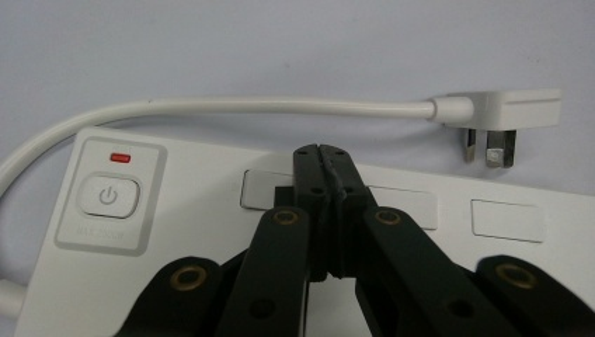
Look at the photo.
(1) If this photo were flipped left to right, which half would the white power strip appear in, left or right? Return JSON.
Solution: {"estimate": "right"}
(2) To decrease the gap between the white power strip and the plug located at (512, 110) by moving only the white power strip, do I sweep it right or left in the image? Return JSON.
Solution: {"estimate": "right"}
(3) Someone directly behind the camera, looking where it looks, wants to face the plug. Should they turn right or left? Return JSON.
Solution: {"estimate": "right"}
(4) In a left-to-right scan of the image, is the power button located at (108, 194) met before or after the midpoint? Return JSON.
Solution: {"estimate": "before"}
(5) Cropping slivers off the image's upper edge, which object is lost sooner, the plug or the power button located at (108, 194)? Return JSON.
Solution: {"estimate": "the plug"}
